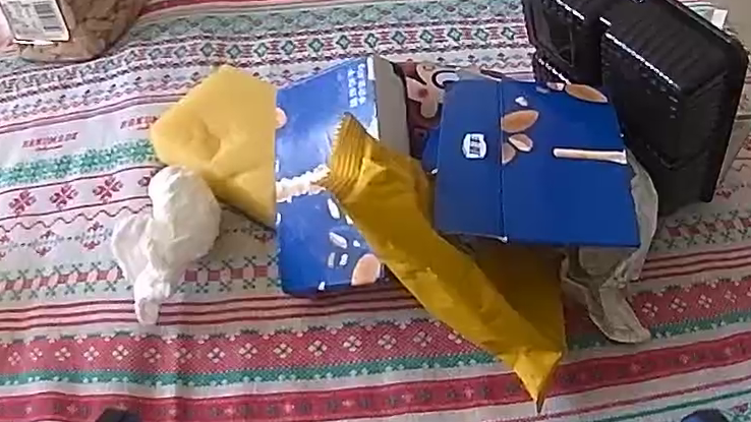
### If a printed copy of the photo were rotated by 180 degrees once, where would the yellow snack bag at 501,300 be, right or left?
left

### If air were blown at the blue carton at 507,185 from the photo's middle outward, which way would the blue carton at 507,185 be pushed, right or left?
right

